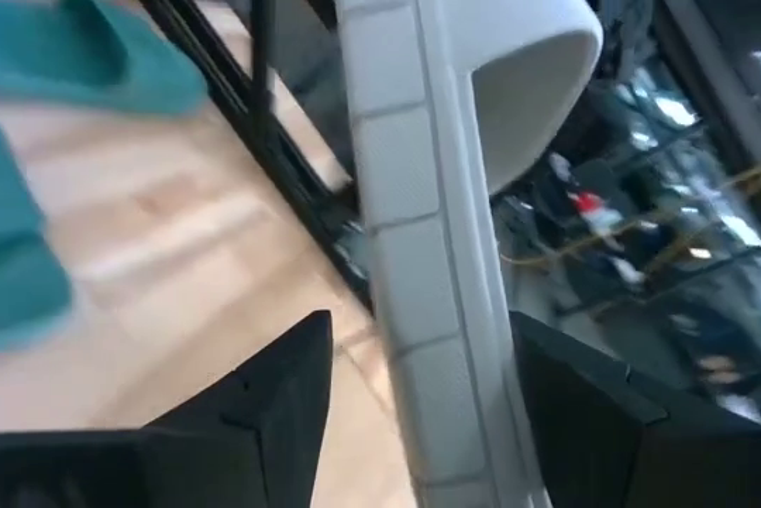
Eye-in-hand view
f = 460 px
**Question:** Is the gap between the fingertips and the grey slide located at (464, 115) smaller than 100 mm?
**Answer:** yes

